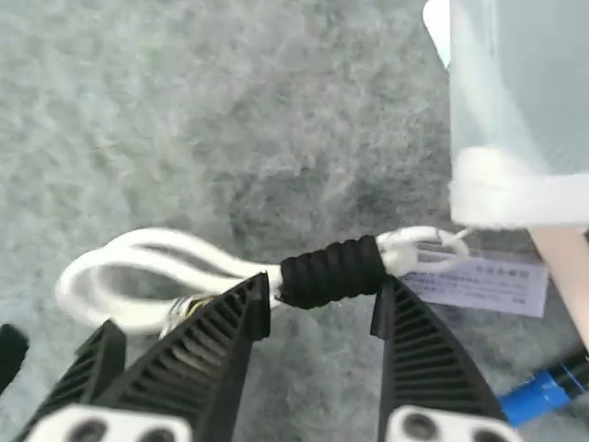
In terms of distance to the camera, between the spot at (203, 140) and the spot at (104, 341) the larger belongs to the spot at (203, 140).
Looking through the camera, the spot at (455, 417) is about 7.6 cm away.
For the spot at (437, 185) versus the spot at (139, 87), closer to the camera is the spot at (437, 185).
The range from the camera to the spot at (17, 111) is 19.1 cm.
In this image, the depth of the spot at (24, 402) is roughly 20.1 cm.
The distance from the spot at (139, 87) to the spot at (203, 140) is 3.7 cm.
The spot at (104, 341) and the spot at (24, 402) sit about 12.0 cm from each other.
